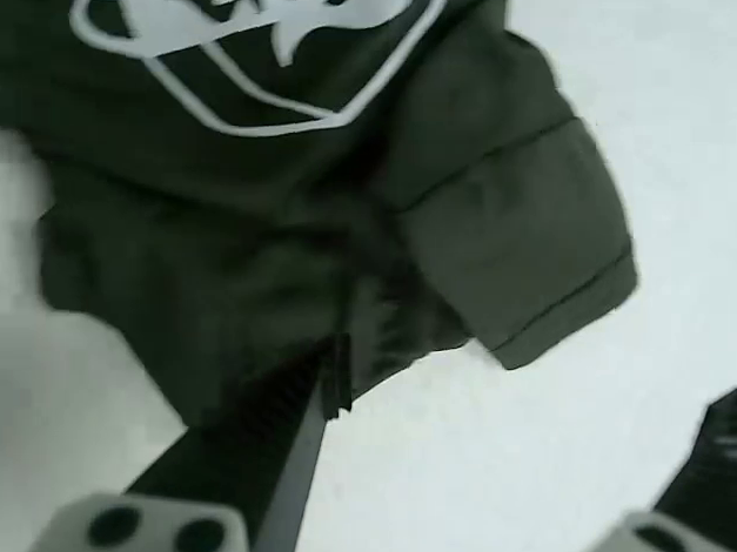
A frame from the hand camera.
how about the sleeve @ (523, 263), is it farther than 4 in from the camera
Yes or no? Yes.
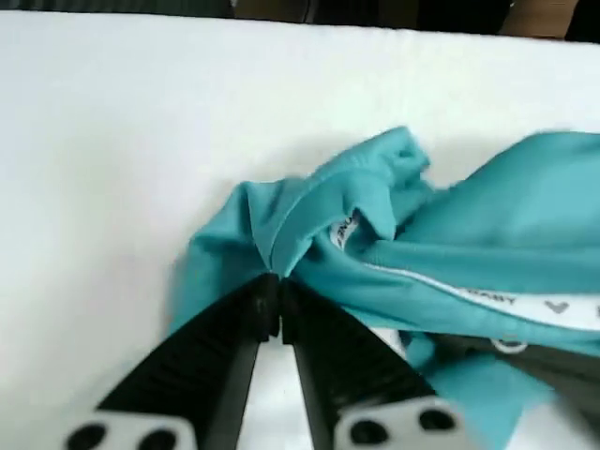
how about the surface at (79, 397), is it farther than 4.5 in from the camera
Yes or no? Yes.
